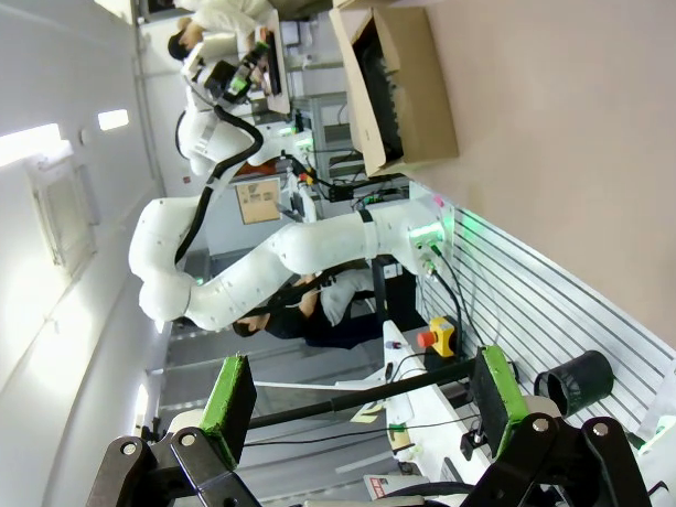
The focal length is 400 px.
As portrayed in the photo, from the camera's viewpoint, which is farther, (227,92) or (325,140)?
(325,140)

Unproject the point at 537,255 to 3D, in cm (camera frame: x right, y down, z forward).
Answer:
(33.5, 0.2, 62.1)

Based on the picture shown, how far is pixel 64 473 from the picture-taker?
1.766 metres

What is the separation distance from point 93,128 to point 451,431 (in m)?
3.925

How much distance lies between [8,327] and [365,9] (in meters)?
2.240

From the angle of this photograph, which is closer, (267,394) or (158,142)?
(267,394)

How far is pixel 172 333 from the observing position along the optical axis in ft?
14.753

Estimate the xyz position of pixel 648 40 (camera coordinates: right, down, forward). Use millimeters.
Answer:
(237, -164, 209)

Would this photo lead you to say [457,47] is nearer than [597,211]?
No

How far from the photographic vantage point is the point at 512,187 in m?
0.449

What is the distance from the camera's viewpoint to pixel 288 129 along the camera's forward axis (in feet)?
9.883

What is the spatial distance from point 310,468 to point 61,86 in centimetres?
372.8

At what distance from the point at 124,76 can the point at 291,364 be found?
4102 mm

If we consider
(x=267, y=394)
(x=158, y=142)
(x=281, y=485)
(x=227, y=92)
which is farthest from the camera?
(x=158, y=142)

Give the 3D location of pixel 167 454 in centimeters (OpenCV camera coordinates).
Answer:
(-4.9, 5.7, 9.8)

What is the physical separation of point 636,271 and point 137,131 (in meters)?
5.543

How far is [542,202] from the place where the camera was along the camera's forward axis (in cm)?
39.9

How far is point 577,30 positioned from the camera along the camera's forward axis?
279mm

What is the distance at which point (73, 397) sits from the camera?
2.138m

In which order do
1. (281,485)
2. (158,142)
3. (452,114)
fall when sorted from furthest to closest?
(158,142)
(281,485)
(452,114)

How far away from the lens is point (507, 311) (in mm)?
738

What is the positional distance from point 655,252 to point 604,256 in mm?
63

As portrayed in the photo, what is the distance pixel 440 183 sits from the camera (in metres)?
0.630
